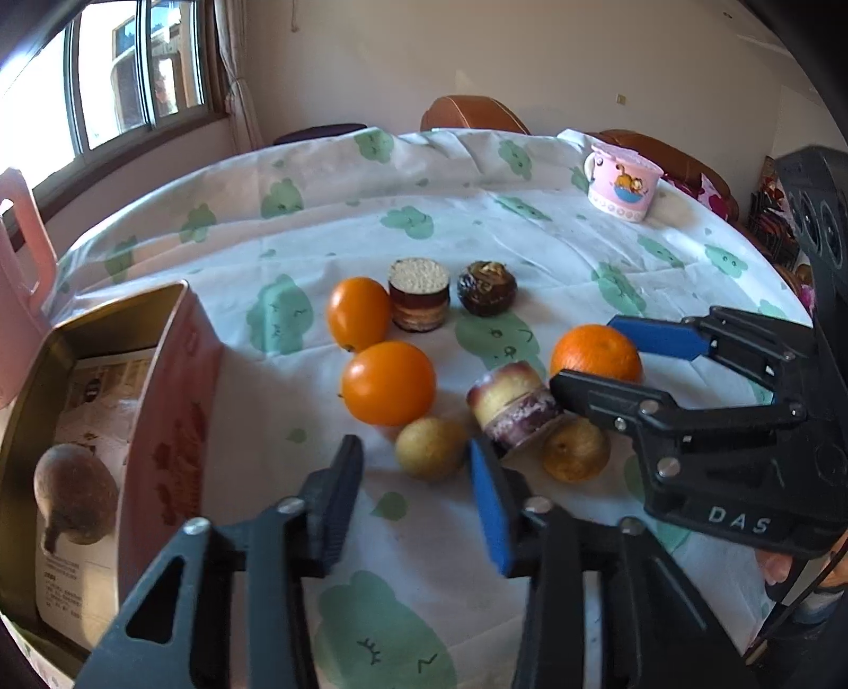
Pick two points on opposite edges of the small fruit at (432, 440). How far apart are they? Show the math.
Physical span ≈ 2.4 cm
Opposite edges: (430, 481), (434, 416)
Span in the image = √((434 - 430)² + (481 - 416)²) = 65 px
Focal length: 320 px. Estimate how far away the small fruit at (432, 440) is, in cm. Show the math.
Depth = focal length · physical span / span in the image = 320 · 2.4 / 65 = 11.8 cm
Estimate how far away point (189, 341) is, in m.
0.126
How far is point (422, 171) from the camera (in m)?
0.305
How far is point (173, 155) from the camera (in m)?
1.034
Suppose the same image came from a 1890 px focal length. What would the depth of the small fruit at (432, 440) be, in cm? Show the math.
Depth = focal length · physical span / span in the image = 1890 · 2.4 / 65 = 69.8 cm
